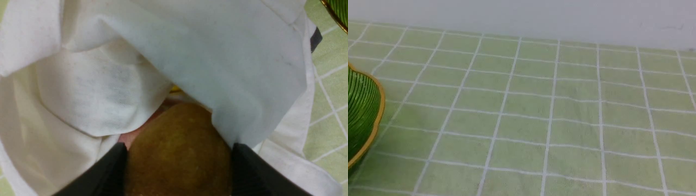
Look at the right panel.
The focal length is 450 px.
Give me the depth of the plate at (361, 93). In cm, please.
39.9 centimeters from the camera.
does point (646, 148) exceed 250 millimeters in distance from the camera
Yes.
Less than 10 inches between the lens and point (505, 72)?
No.
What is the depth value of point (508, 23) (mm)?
It's about 580 millimeters away.
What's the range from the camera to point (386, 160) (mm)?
364 millimeters from the camera.
